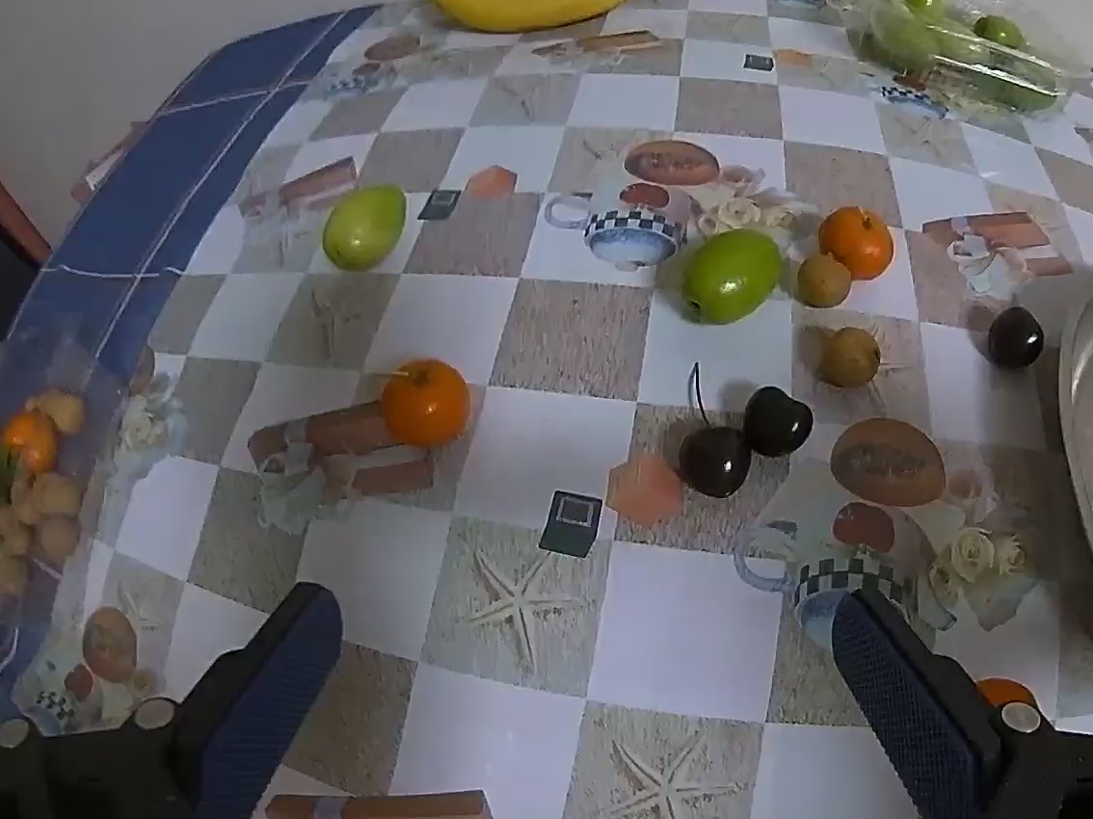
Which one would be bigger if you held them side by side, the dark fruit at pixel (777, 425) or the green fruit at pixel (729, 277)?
green fruit
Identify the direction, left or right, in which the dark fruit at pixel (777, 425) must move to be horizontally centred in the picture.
left
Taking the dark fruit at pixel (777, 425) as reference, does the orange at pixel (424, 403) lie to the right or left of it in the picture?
left
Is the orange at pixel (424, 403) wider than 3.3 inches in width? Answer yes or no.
no
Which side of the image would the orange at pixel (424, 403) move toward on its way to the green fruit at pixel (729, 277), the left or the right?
right
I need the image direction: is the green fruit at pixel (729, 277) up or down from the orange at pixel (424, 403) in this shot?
up
